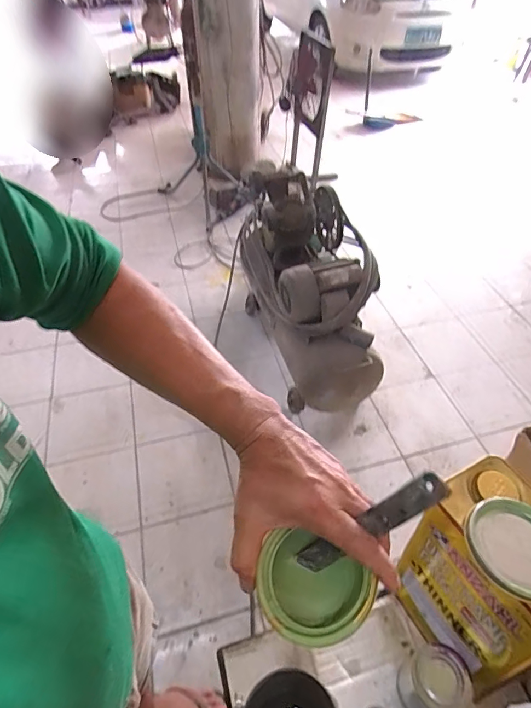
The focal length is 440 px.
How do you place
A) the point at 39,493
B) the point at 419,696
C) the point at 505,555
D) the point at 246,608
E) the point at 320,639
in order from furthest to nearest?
the point at 246,608 > the point at 419,696 > the point at 505,555 > the point at 320,639 > the point at 39,493

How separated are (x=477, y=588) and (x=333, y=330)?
97.3 centimetres

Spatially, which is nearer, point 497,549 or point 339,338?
point 497,549

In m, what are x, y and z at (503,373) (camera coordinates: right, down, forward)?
(0.997, 0.081, 1.814)

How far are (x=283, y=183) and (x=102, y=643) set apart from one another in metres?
1.54

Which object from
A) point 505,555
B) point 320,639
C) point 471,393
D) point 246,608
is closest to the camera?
point 320,639

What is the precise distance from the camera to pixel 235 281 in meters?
2.42

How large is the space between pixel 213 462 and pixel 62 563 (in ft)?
4.10

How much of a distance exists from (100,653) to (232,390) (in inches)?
8.31

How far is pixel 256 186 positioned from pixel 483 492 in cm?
147.5

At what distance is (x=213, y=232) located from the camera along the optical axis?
2753 millimetres

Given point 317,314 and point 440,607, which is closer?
point 440,607

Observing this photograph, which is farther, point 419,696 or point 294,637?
point 419,696

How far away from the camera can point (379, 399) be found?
69.01 inches

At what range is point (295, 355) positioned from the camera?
1494 mm

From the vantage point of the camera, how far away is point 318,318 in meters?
1.38

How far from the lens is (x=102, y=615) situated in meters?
0.34

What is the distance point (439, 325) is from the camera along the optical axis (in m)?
2.03

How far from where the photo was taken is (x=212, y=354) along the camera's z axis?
0.41 metres

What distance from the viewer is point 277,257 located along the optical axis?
1.63m

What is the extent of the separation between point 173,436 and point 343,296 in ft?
2.67

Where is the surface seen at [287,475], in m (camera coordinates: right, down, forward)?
(0.018, 0.101, 0.370)

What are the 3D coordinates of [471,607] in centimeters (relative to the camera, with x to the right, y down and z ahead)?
(21.7, 26.6, 46.6)
